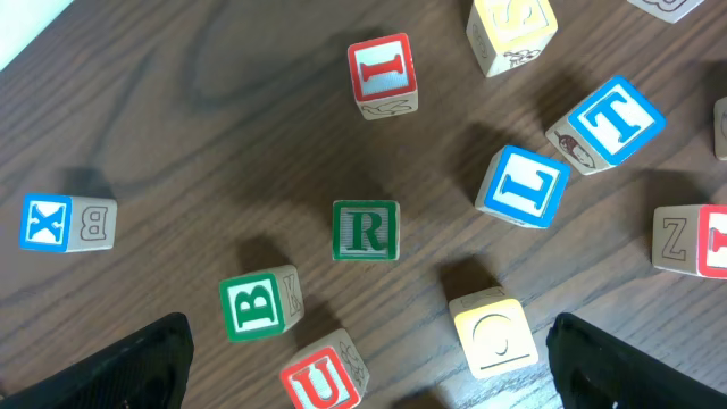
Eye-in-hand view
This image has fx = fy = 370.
The spot at pixel x=587, y=319 appears at a camera distance of 0.184 meters.
Measured from the camera, the closer of the spot at pixel x=245, y=108 and the spot at pixel x=529, y=172 is the spot at pixel x=529, y=172.
The distance between the lens and the spot at pixel x=75, y=342 is 0.220 meters.
The spot at pixel x=245, y=108 and the spot at pixel x=406, y=362 sit about 0.168 meters from each other.
Measured in 3D, the distance from the spot at pixel x=440, y=200 to the spot at pixel x=529, y=172 is 0.049 meters.
